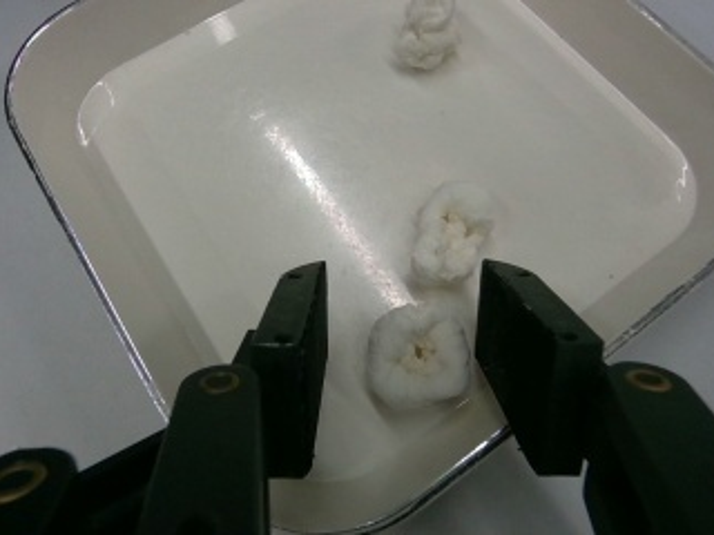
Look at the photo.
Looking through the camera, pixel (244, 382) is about 0.064 metres away.
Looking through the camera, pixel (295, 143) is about 0.133 metres away.
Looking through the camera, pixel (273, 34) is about 0.147 metres away.
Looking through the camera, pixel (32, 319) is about 0.120 metres away.
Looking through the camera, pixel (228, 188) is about 0.129 metres away.
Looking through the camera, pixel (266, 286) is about 0.119 metres away.
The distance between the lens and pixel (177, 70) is 0.143 metres.
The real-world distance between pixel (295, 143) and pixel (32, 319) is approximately 0.080 metres.
